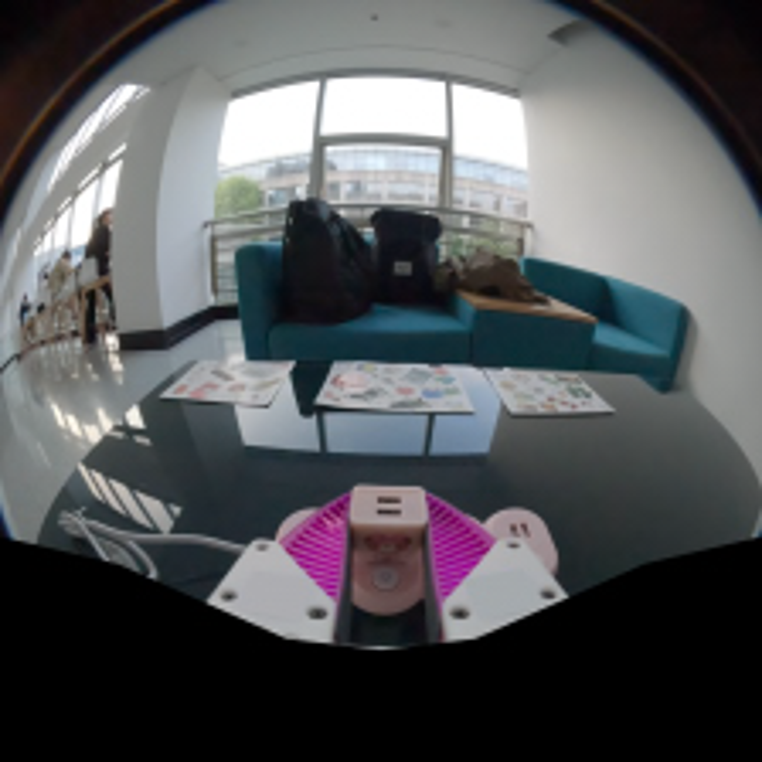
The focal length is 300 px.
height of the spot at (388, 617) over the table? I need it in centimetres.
Relative to the table, the height of the spot at (388, 617) is 0.0 cm.

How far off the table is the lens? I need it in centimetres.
The lens's height over the table is 20.1 cm.

